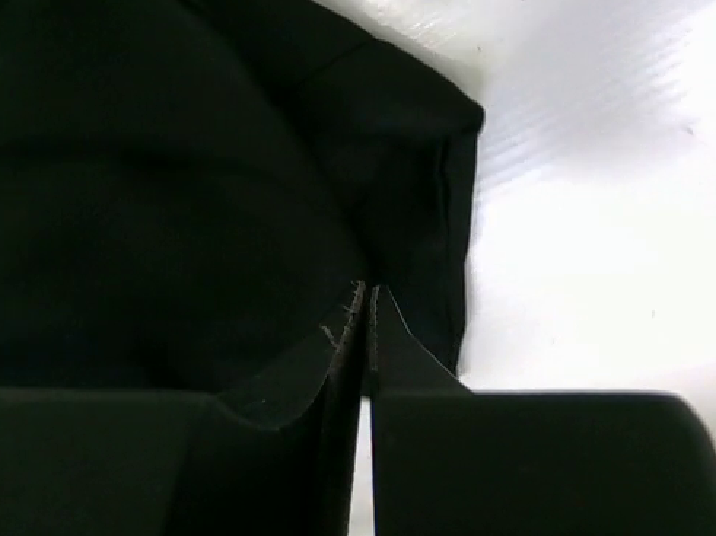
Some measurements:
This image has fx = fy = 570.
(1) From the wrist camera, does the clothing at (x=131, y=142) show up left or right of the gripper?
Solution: Left.
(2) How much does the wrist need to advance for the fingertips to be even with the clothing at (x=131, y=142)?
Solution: 7.9 centimetres.
